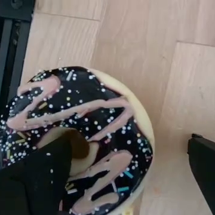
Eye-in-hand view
### How big is the gap between the gripper tips and the brown donut located at (98,129)?
1) 7.4 cm 2) 1.6 cm 3) 4.4 cm 4) 2.7 cm
4

### Work out how far left or right the black frame rail located at (0,102) is from the claw.
1) left by 8.6 cm 2) right by 8.6 cm
1

### Is the black frame rail located at (0,102) still farther away than 5 cm along the line the tool tip is pointing?
1) Yes 2) No
2

### Point the gripper at the black frame rail located at (0,102): going by the camera picture, up or down?
1) up 2) down
1

